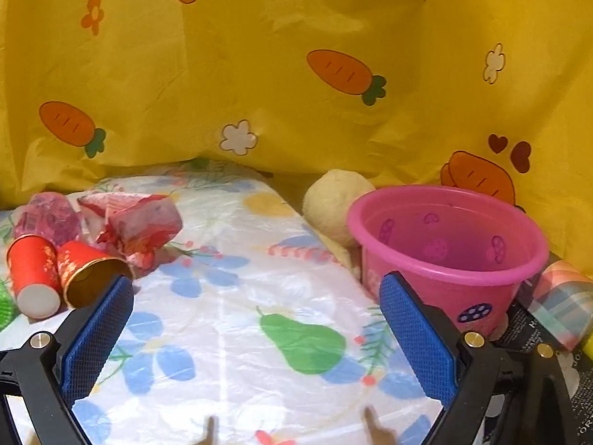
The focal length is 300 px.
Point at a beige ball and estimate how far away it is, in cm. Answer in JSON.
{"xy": [328, 198], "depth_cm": 47.9}
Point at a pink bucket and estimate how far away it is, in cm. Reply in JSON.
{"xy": [465, 249], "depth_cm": 34.3}
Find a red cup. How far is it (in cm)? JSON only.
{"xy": [35, 279], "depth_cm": 22.9}
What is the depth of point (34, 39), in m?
0.404
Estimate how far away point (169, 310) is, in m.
0.272
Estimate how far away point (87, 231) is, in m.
0.399
